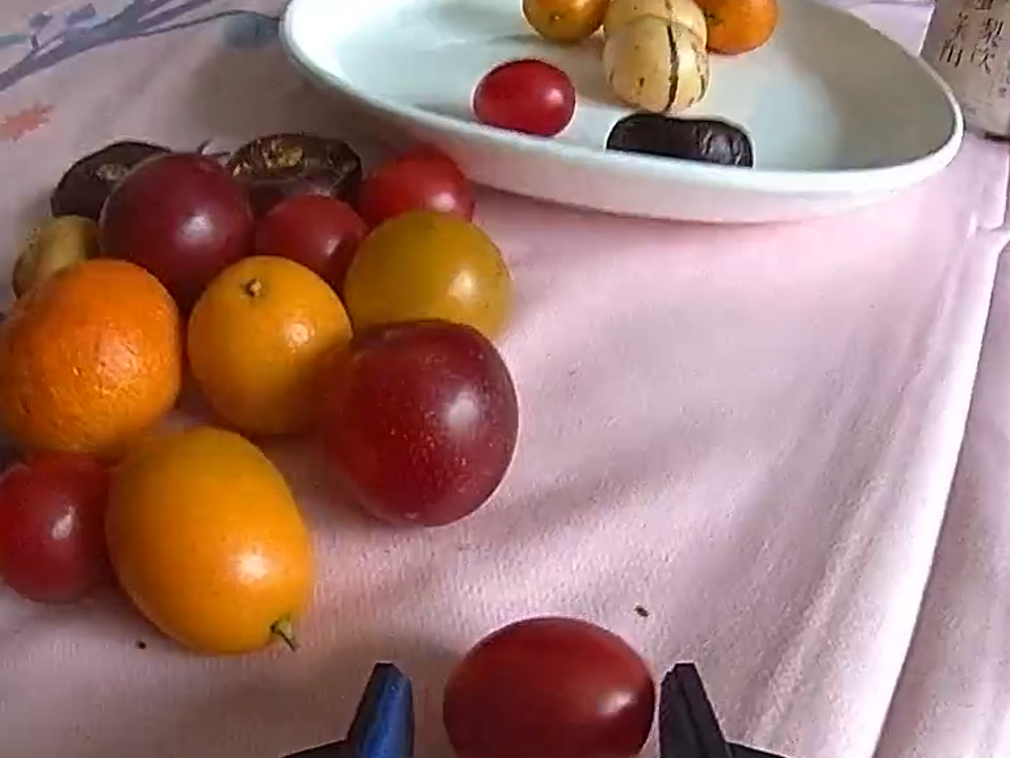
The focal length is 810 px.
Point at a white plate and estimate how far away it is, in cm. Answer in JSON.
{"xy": [850, 117], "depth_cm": 28.3}
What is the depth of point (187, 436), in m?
0.128
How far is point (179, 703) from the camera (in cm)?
12.9
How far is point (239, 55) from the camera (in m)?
0.295
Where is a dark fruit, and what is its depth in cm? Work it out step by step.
Pixel: (419, 409)
Endpoints: (411, 524), (424, 322)
Span in the image = √((424 − 411)² + (524 − 322)²) = 202 px
Real span ≈ 3.6 cm
Distance from the camera = focal length × real span ÷ span in the image = 810 × 3.6 ÷ 202 = 14.4 cm
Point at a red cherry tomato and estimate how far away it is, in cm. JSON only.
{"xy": [41, 520], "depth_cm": 12.4}
